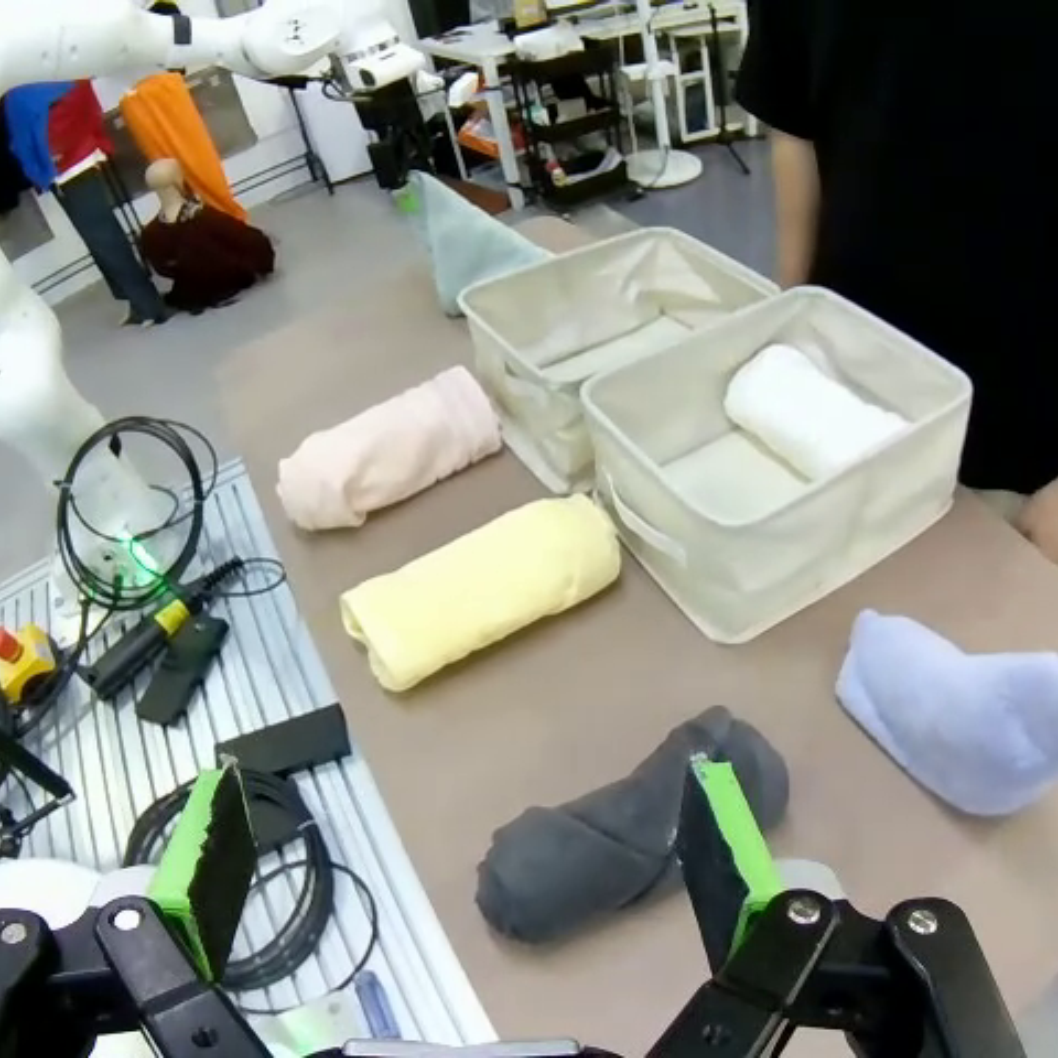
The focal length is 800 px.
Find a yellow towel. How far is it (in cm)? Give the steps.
Location: (547, 556)
Endpoints: (366, 645), (610, 523)
Apparent size = sqrt((610 - 366)**2 + (645 - 523)**2) = 273 px
Physical size ~ 22.1 cm
Depth = focal length * physical size / apparent size = 800 * 22.1 / 273 = 64.8 cm
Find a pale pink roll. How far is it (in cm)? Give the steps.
Location: (415, 439)
Endpoints: (283, 506), (488, 403)
Apparent size = sqrt((488 - 283)**2 + (506 - 403)**2) = 229 px
Physical size ~ 23.0 cm
Depth = focal length * physical size / apparent size = 800 * 23.0 / 229 = 80.3 cm
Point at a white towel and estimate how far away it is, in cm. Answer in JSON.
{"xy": [807, 417], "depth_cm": 67.7}
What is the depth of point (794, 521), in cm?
53.5
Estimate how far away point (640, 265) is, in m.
0.883
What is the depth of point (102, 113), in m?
3.272
